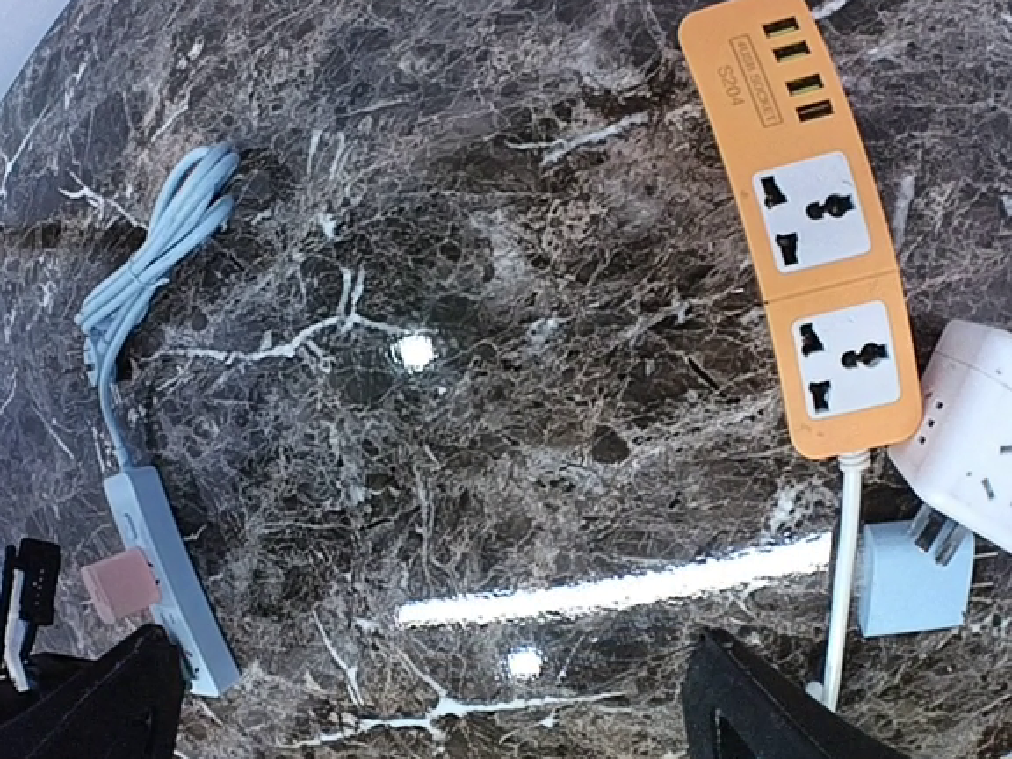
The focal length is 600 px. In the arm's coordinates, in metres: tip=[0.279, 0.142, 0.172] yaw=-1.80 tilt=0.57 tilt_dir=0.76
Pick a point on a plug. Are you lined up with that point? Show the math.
Plug: at (954, 461)
Where the gripper would land: (626, 440)
Error right in the picture ≈ 0.116 m
Error up in the picture ≈ 0.018 m, after correcting for the viewing angle (in raw pixels, the point is below the landing spot)
Picture right, in the arm's axes = (cos(yaw), sin(yaw)) = (cos(-1.80), sin(-1.80)) = (-0.227, -0.974)
Picture up, in the arm's axes = (-sin(yaw), cos(yaw)) = (0.974, -0.227)
Move = error right × picture right + error up × picture up = 0.116 × (-0.227, -0.974) + 0.018 × (0.974, -0.227) = (-0.009, -0.117) m
Target = tip + move = (0.279, 0.142) + (-0.009, -0.117) = (0.270, 0.025) m
Length of the move = √((-0.009)² + (-0.117)²) = 0.117 m
Lined up (within 0.02 m)? 0.117 ≥ 0.02, so no
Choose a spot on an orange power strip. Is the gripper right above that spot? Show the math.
Orange power strip: at (779, 113)
Where the gripper would land: (626, 440)
Error right in the picture ≈ 0.058 m
Error up in the picture ≈ 0.122 m
Picture right, in the arm's axes = (cos(yaw), sin(yaw)) = (cos(-1.80), sin(-1.80)) = (-0.227, -0.974)
Picture up, in the arm's axes = (-sin(yaw), cos(yaw)) = (0.974, -0.227)
Move = error right × picture right + error up × picture up = 0.058 × (-0.227, -0.974) + 0.122 × (0.974, -0.227) = (0.106, -0.084) m
Target = tip + move = (0.279, 0.142) + (0.106, -0.084) = (0.385, 0.058) m
Length of the move = √(0.106² + (-0.084)²) = 0.135 m
Lined up (within 0.02 m)? 0.135 ≥ 0.02, so no
